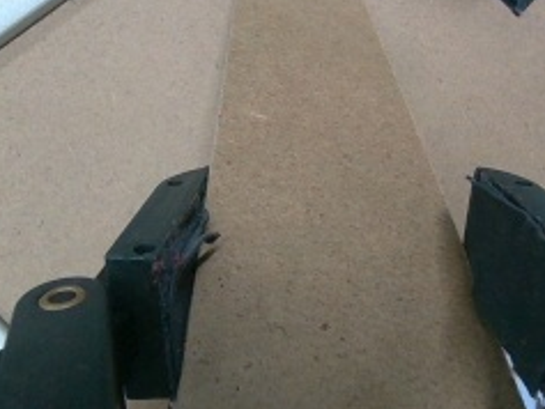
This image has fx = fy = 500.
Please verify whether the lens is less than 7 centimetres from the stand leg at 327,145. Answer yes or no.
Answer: No.
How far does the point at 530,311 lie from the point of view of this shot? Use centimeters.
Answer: Close to 7.5 centimetres.
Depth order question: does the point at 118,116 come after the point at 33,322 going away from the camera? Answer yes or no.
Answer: Yes.
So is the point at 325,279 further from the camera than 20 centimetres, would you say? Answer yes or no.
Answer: No.
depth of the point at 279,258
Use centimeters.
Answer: 8.6 centimetres or so.
